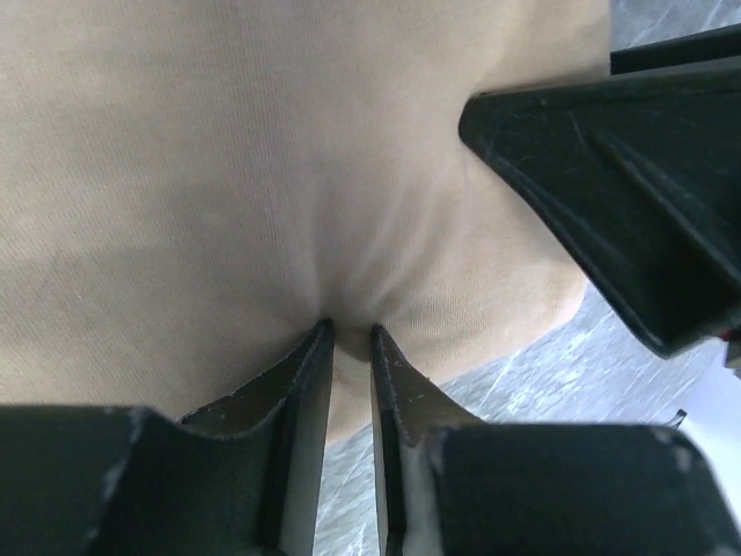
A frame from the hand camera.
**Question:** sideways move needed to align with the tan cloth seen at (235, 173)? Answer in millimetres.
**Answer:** Roughly 26 millimetres to the left for the tan cloth seen at (235, 173).

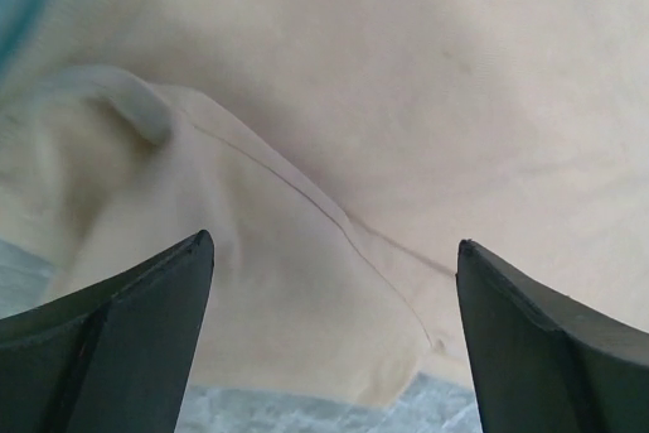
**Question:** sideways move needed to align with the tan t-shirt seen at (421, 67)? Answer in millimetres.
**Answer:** Roughly 38 millimetres to the right for the tan t-shirt seen at (421, 67).

